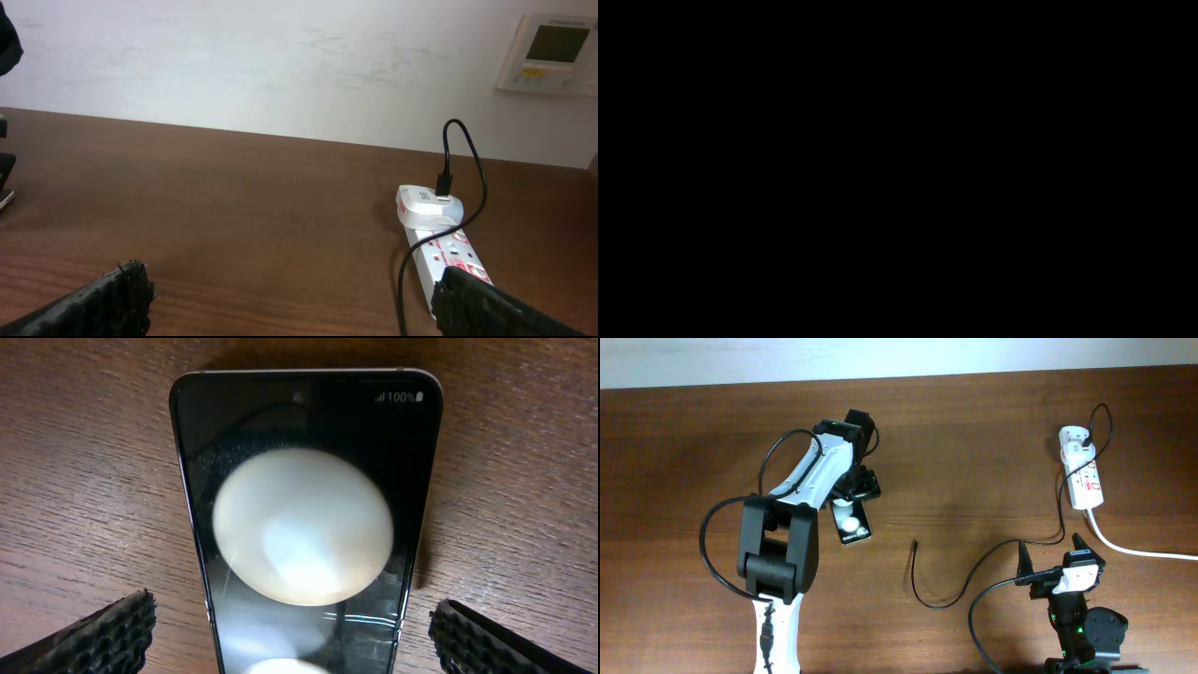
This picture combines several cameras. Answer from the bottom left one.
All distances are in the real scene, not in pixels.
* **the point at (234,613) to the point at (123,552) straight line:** 51mm
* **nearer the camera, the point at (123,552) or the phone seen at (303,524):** the phone seen at (303,524)
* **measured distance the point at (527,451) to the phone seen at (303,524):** 66mm
